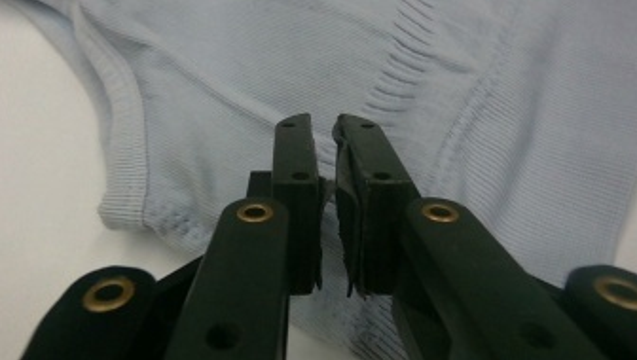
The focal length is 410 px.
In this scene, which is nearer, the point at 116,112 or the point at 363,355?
the point at 363,355

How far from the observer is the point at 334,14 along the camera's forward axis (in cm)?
16.9

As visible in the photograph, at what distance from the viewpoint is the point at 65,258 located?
0.13 metres

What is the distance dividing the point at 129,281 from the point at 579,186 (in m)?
0.12

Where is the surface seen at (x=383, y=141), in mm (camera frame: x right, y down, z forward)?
(15, -9, 98)

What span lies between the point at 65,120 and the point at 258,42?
8.4 cm

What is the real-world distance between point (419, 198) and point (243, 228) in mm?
36

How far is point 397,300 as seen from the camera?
86 millimetres

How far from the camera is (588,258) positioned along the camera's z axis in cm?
11.2

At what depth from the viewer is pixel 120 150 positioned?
0.438ft

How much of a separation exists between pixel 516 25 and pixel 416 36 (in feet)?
0.14

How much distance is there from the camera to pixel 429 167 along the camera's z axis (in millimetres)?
130

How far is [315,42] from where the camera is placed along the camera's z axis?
165mm

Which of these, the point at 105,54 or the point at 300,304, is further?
the point at 105,54

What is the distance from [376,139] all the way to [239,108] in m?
0.07

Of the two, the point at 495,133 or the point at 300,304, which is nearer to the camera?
the point at 300,304

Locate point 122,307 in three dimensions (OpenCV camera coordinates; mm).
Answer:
(-28, 18, 58)

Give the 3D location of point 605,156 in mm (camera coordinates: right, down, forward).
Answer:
(89, -7, 132)

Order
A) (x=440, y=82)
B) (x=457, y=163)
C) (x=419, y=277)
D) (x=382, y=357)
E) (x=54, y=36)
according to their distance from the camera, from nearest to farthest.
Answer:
(x=419, y=277)
(x=382, y=357)
(x=457, y=163)
(x=440, y=82)
(x=54, y=36)

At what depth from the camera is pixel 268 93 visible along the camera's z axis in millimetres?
156

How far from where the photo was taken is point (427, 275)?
68 millimetres

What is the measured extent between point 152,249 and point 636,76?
178 mm

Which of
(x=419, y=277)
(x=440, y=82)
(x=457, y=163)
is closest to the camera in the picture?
(x=419, y=277)
